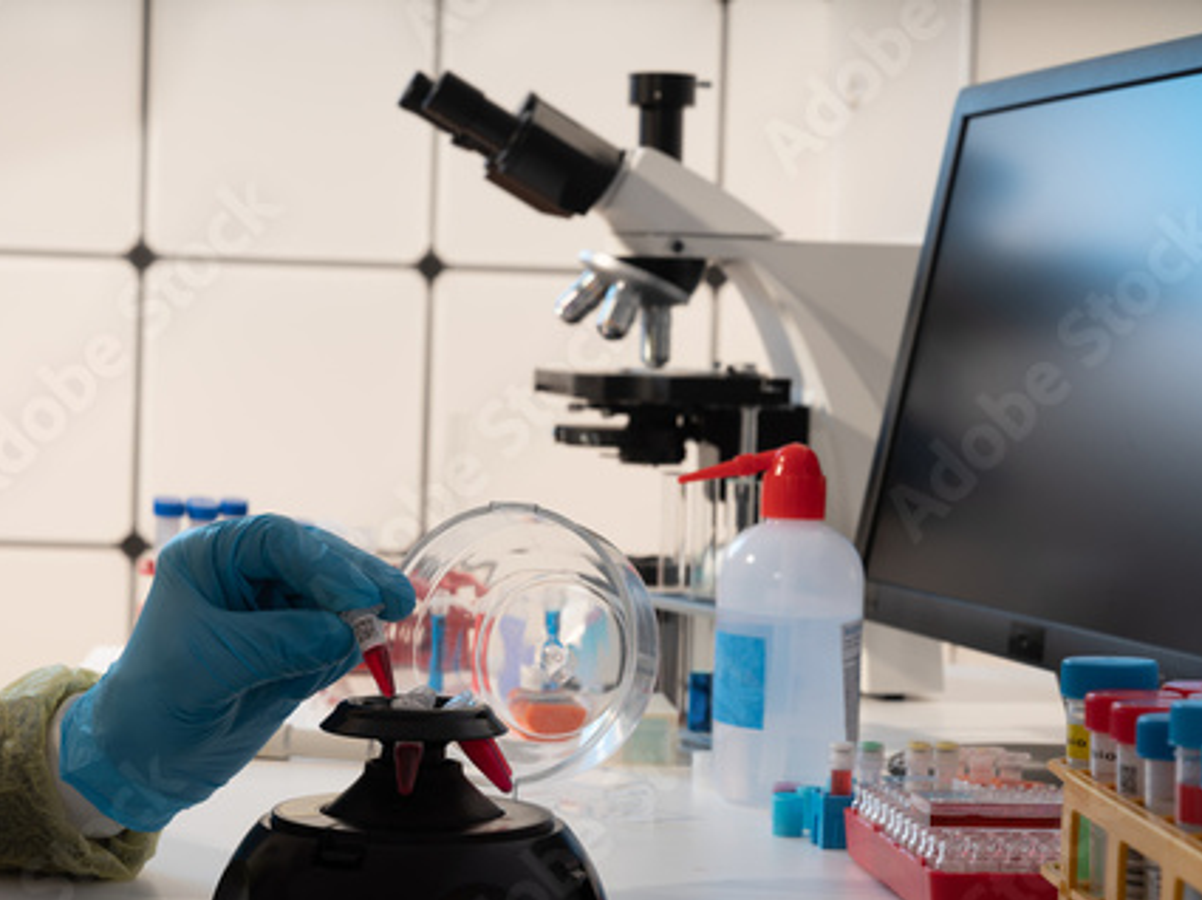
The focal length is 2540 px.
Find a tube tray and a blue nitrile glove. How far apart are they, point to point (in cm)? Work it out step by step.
Tube tray: pixel (951, 887), depth ≈ 109.9 cm
Blue nitrile glove: pixel (219, 663), depth ≈ 110.3 cm
Offset in the image plane ≈ 33.2 cm
Depth offset = 110.3 - 109.9 = 0.4 cm
Straight-line distance = √(offset in the image plane² + depth offset²) = √(33.2² + 0.4²) = 33.2 cm
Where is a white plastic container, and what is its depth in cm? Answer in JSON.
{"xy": [784, 635], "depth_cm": 132.7}
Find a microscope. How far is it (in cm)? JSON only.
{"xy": [666, 278], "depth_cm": 167.1}
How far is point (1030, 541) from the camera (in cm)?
132.0
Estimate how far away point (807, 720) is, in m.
1.33
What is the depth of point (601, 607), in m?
1.30
